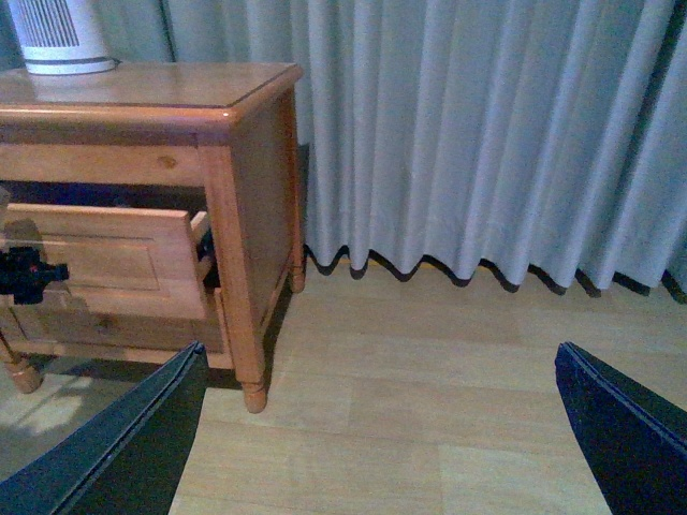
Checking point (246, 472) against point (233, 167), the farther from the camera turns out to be point (246, 472).
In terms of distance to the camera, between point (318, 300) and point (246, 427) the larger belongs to point (318, 300).
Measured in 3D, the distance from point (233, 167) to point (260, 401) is 16.4 inches.
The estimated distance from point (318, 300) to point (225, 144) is 22.7 inches.
